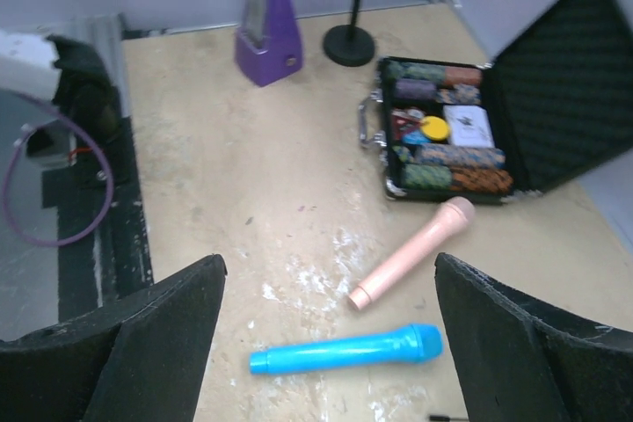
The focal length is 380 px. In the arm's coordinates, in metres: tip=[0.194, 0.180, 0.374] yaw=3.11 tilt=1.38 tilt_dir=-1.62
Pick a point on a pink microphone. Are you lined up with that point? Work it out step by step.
Pink microphone: pixel (455, 213)
Spot straight below the gripper: (299, 400)
Offset right in the picture ≈ 0.213 m
Offset up in the picture ≈ 0.243 m
Picture right, in the arm's axes = (cos(yaw), sin(yaw)) = (cos(3.11), sin(3.11)) = (-1.000, 0.032)
Picture up, in the arm's axes = (-sin(yaw), cos(yaw)) = (-0.032, -1.000)
Move = offset right * picture right + offset up * picture up = 0.213 * (-1.000, 0.032) + 0.243 * (-0.032, -1.000) = (-0.221, -0.236) m
New position = tip + move = (0.194, 0.180) + (-0.221, -0.236) = (-0.027, -0.056) m
Length of the move = sqrt((-0.221)^2 + (-0.236)^2) = 0.323 m
Lined up (within 0.02 m)? 0.323 >= 0.02, so no
